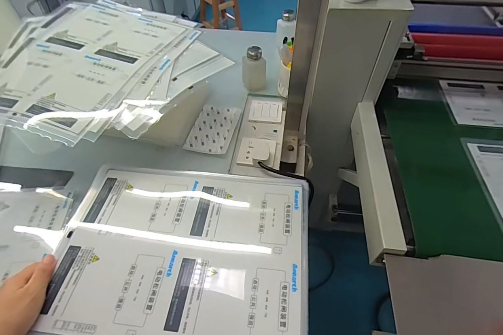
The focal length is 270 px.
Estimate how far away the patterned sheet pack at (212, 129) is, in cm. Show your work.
Endpoints: (221, 106), (202, 153)
Real size ≈ 12.6 cm
Size in the image = √((221 - 202)² + (153 - 106)²) = 51 px
Distance from the camera = focal length · real size / size in the image = 270 · 12.6 / 51 = 66.7 cm
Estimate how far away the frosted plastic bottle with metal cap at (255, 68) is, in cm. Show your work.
Endpoints: (254, 45), (254, 91)
Real size ≈ 12.7 cm
Size in the image = 91 - 45 = 46 px
Distance from the camera = focal length · real size / size in the image = 270 · 12.7 / 46 = 74.5 cm
